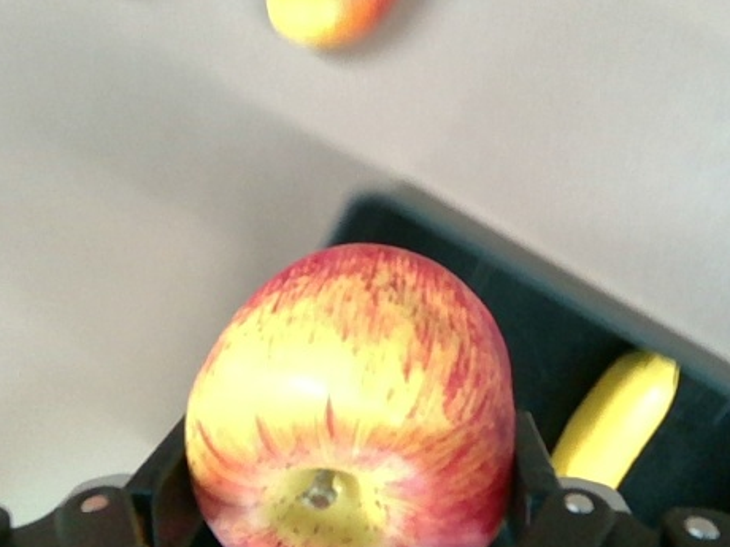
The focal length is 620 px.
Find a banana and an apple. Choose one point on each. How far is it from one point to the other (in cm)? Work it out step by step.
Banana: at (614, 422), depth ≈ 34.1 cm
Apple: at (349, 414), depth ≈ 10.9 cm
Difference across the image ≈ 15.2 cm
Depth difference = 34.1 − 10.9 = 23.2 cm
Distance = √(difference across the image² + depth difference²) = √(15.2² + 23.2²) = 27.7 cm
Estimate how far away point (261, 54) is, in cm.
36.6
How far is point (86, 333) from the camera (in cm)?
42.4
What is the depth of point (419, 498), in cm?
11.3
